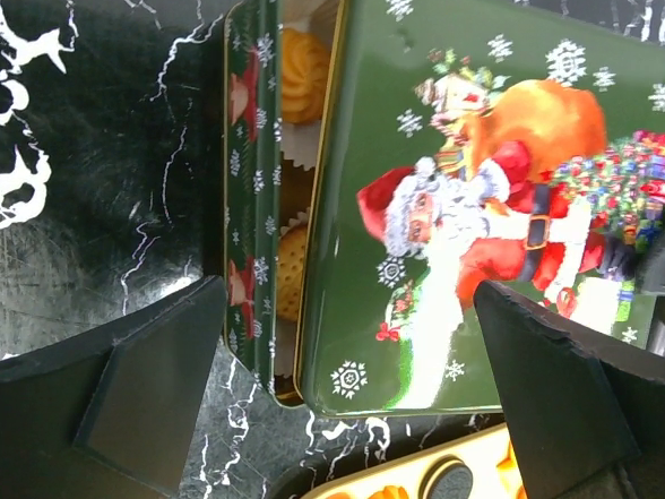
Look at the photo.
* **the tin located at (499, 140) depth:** 0.165 m
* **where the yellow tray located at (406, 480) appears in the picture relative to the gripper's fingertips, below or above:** below
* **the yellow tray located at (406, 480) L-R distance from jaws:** 0.036 m right
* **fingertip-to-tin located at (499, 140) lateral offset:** 0.055 m right
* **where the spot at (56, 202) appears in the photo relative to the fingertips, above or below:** above
